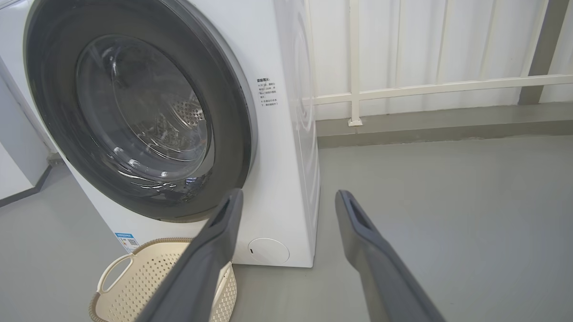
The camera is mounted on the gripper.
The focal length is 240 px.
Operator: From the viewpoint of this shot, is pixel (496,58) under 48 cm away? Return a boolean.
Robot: False
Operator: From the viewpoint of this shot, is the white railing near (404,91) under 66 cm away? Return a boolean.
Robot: False
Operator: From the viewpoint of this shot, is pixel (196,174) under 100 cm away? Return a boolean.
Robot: True
